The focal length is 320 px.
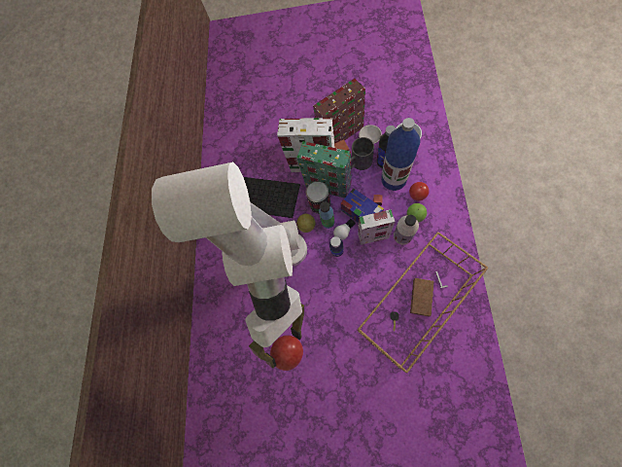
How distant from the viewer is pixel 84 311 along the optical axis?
1780 millimetres

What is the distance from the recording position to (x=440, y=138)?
113.4 centimetres

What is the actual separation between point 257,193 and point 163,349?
57.8 cm

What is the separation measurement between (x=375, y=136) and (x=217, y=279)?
763 mm

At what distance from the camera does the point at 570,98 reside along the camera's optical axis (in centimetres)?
180.2

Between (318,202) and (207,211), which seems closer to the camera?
(207,211)

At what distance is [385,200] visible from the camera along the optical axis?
3.572 ft

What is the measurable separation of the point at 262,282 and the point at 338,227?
1.828 feet

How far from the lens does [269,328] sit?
0.574 meters

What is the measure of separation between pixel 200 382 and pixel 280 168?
766 mm

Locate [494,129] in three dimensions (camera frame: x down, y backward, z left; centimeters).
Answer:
(-59.0, -180.3, -104.4)

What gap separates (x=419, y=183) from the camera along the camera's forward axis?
103.5 centimetres

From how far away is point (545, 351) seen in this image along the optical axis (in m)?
1.437

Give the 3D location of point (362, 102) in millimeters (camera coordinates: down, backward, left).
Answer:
(-435, -1053, -173)

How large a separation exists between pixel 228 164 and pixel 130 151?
0.587 metres

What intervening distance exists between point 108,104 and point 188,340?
6.675ft

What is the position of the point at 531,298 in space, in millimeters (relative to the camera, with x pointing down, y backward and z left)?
(309, -1512, -1052)

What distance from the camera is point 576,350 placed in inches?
56.01

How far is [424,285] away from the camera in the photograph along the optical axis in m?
0.960

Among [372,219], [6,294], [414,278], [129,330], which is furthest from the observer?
[6,294]

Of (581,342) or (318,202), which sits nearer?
(318,202)

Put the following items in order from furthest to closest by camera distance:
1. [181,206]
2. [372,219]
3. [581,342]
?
1. [581,342]
2. [372,219]
3. [181,206]

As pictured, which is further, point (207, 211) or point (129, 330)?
point (129, 330)
